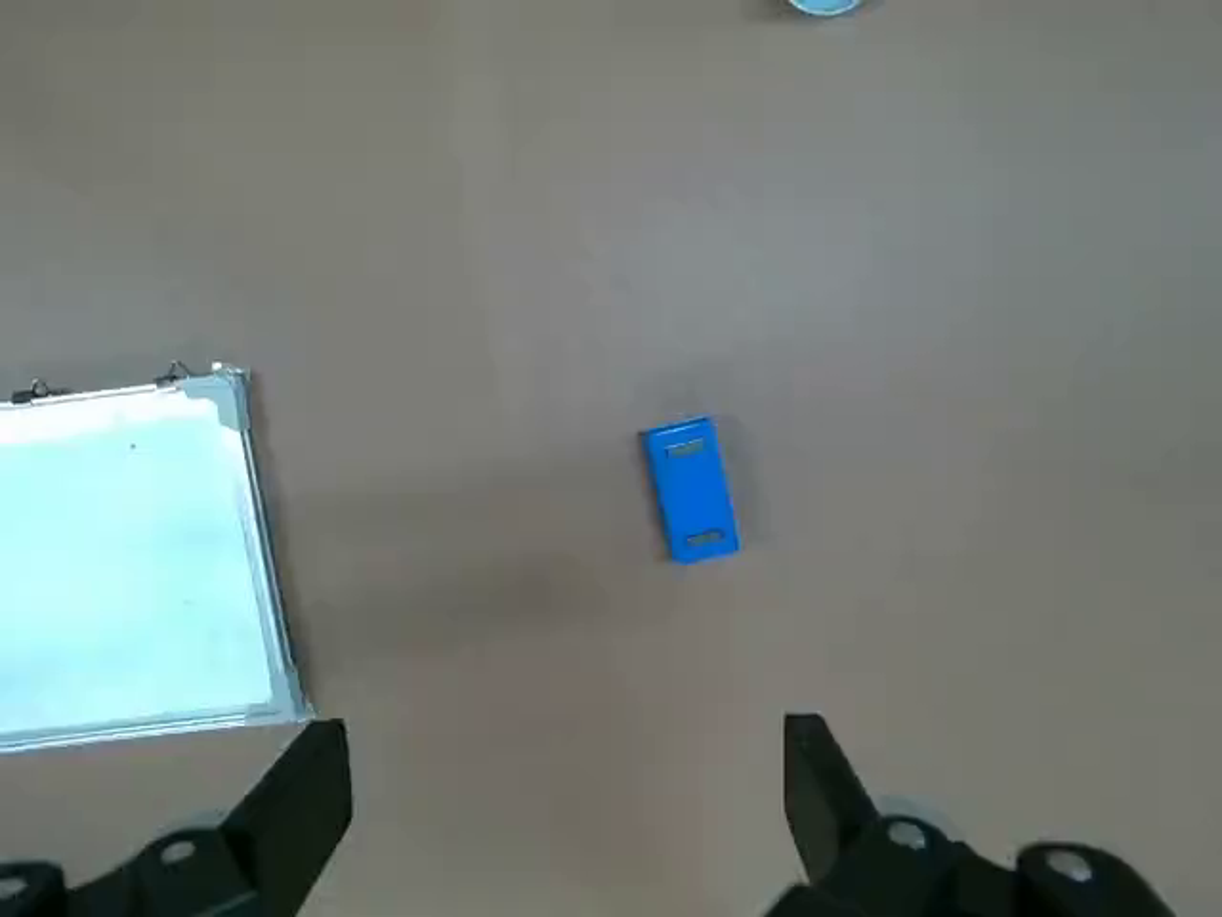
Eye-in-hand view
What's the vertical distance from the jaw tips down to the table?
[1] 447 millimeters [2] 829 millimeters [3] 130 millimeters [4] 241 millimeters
[1]
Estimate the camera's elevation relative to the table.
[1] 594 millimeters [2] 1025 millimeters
[1]
